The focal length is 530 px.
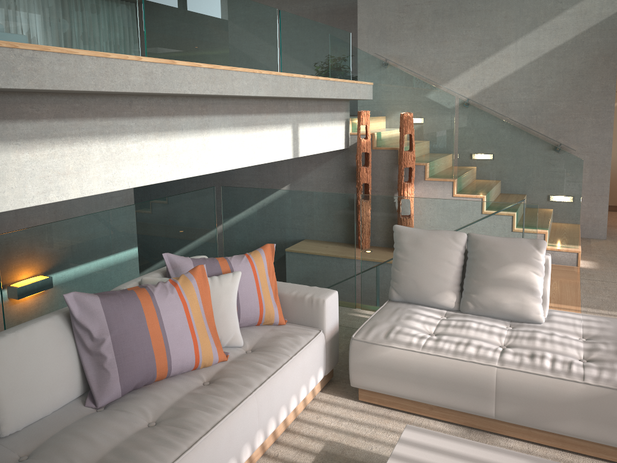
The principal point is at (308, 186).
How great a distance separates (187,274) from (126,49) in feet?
4.52

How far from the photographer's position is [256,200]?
15.7 ft

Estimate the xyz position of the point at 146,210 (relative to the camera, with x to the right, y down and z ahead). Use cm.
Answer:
(-126, 19, 415)

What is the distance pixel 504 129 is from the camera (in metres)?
5.77

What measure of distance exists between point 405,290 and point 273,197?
1655 millimetres

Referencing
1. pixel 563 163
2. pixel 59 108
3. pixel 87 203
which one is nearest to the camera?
pixel 59 108

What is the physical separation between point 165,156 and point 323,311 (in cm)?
148

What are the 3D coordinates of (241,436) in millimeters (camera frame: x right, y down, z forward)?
(-292, 1084, 2316)

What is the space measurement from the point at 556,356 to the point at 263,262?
1.65 metres

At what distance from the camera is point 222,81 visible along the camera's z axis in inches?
142

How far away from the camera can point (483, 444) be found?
2.25 m

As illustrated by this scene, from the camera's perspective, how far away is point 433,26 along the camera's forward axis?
23.8 ft

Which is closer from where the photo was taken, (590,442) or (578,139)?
(590,442)

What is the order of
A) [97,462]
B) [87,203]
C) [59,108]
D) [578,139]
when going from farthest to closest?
[578,139] → [87,203] → [59,108] → [97,462]

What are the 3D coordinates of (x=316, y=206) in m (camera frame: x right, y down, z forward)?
(0.07, 0.17, 4.52)

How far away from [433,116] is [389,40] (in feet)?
6.36

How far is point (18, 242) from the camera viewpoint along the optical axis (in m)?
3.20

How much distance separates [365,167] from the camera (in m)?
6.27

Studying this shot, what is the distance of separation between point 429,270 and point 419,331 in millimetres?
471

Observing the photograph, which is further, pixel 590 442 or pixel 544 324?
pixel 544 324

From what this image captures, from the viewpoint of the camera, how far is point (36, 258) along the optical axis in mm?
3310

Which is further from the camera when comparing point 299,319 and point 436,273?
point 436,273

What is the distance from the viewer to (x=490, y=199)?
5.93 meters
